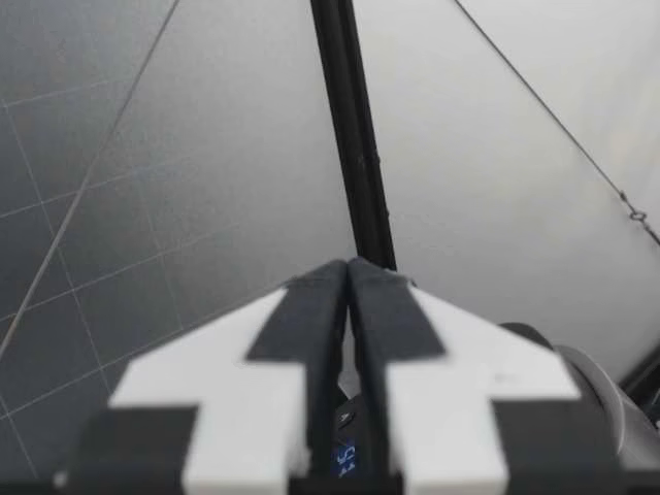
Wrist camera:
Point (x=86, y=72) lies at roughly 33.4 centimetres from the camera.
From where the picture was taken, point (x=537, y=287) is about 59.6 centimetres away.
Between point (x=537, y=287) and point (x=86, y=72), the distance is 42.1 centimetres.
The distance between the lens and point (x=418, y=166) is 49.5 centimetres.
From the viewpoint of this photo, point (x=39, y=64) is 31.8 centimetres away.
